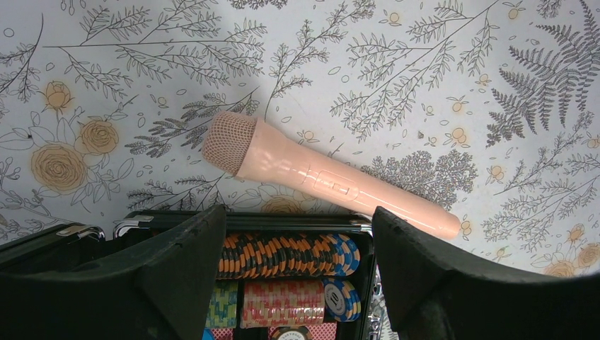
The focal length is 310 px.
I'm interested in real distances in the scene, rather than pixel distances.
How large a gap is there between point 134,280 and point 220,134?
5.80 inches

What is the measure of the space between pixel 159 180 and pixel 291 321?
161mm

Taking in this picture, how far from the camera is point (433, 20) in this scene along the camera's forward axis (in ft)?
0.82

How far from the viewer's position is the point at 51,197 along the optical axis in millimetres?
242

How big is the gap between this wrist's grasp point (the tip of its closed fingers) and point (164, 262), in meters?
0.07

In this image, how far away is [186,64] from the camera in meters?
0.23

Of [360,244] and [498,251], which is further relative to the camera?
[498,251]

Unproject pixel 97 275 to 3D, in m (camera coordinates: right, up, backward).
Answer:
(-0.041, -0.021, -0.061)

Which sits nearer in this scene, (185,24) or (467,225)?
(185,24)

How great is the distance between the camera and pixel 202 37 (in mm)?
229

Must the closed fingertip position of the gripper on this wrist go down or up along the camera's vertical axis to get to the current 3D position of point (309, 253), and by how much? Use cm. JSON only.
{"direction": "down", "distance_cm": 4.7}

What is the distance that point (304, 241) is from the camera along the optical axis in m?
0.25

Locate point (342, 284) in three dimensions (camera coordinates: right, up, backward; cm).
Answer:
(3.6, -9.7, -26.5)

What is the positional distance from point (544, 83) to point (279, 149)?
25.8 cm

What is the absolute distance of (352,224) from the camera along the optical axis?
0.25 m

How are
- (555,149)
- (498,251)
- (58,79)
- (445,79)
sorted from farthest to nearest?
(498,251) > (555,149) > (445,79) > (58,79)

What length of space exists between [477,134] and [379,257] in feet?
0.69

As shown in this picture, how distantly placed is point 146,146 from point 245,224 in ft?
0.34

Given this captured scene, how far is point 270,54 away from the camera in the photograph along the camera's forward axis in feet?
0.78

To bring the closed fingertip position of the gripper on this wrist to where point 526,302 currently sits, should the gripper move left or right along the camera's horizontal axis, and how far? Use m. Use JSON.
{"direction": "right", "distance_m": 0.038}

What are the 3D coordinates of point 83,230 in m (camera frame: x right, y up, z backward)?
(-0.147, -0.038, -0.203)

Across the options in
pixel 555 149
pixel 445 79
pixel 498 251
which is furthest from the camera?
pixel 498 251

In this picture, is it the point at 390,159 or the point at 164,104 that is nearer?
the point at 164,104

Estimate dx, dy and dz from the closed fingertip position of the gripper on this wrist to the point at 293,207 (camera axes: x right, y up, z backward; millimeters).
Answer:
(-5, -12, -126)

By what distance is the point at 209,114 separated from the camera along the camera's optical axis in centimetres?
24.4

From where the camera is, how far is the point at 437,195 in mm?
293

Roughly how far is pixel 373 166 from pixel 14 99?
0.937ft
